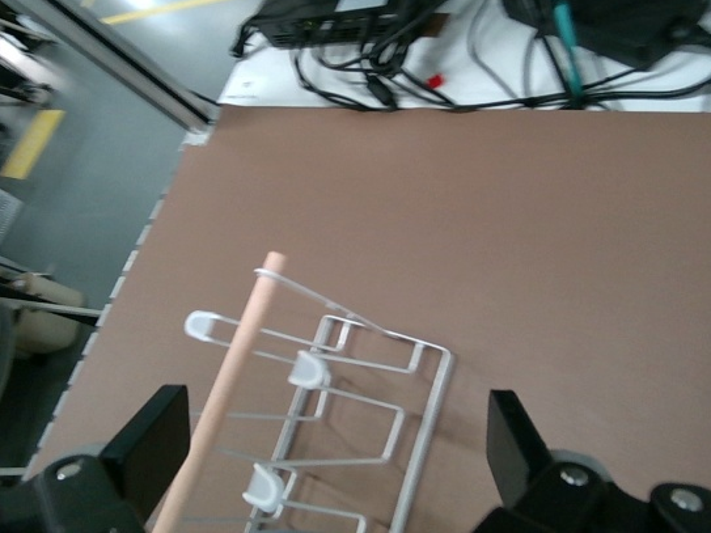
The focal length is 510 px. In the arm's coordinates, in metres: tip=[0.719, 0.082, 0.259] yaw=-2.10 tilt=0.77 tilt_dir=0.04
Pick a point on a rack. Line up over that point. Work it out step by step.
Rack: at (426, 402)
Going straight down, the gripper lands at: (525, 470)
Offset right in the image ≈ -0.073 m
Offset up in the image ≈ 0.054 m
Image right, in the arm's axes = (cos(yaw), sin(yaw)) = (cos(-2.10), sin(-2.10)) = (-0.505, -0.863)
Image up, in the arm's axes = (-sin(yaw), cos(yaw)) = (0.863, -0.505)
Move = offset right × image right + offset up × image up = -0.073 × (-0.505, -0.863) + 0.054 × (0.863, -0.505) = (0.083, 0.036) m
Target = tip + move = (0.719, 0.082) + (0.083, 0.036) = (0.802, 0.118) m
Length of the move = √(0.083² + 0.036²) = 0.090 m
Already lined up (within 0.02 m)? 0.090 ≥ 0.02, so no
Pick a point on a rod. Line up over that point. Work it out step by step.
Rod: at (229, 383)
Going straight down, the gripper lands at: (525, 470)
Offset right in the image ≈ -0.130 m
Offset up in the image ≈ 0.043 m
Image right, in the arm's axes = (cos(yaw), sin(yaw)) = (cos(-2.10), sin(-2.10)) = (-0.505, -0.863)
Image up, in the arm's axes = (-sin(yaw), cos(yaw)) = (0.863, -0.505)
Move = offset right × image right + offset up × image up = -0.130 × (-0.505, -0.863) + 0.043 × (0.863, -0.505) = (0.103, 0.090) m
Target = tip + move = (0.719, 0.082) + (0.103, 0.090) = (0.822, 0.172) m
Length of the move = √(0.103² + 0.090²) = 0.137 m
Already lined up (within 0.02 m)? 0.137 ≥ 0.02, so no
